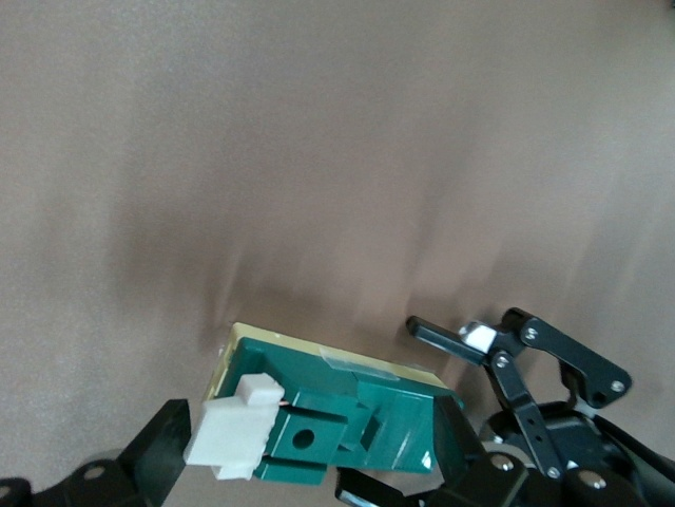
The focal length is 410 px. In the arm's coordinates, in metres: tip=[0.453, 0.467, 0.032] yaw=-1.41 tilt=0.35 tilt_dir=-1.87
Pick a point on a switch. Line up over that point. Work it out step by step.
Switch: pixel (347, 417)
Spot straight below the gripper: (313, 403)
Offset right in the picture: about 0.012 m
Offset up in the picture: about -0.005 m
Picture right, in the arm's axes = (cos(yaw), sin(yaw)) = (cos(-1.41), sin(-1.41)) = (0.160, -0.987)
Picture up, in the arm's axes = (-sin(yaw), cos(yaw)) = (0.987, 0.160)
Move = offset right * picture right + offset up * picture up = 0.012 * (0.160, -0.987) + (-0.005) * (0.987, 0.160) = (-0.003, -0.013) m
Target = tip + move = (0.453, 0.467) + (-0.003, -0.013) = (0.450, 0.454) m
Distance to move = sqrt((-0.003)^2 + (-0.013)^2) = 0.013 m
Already lined up (within 0.02 m)? 0.013 < 0.02, so yes
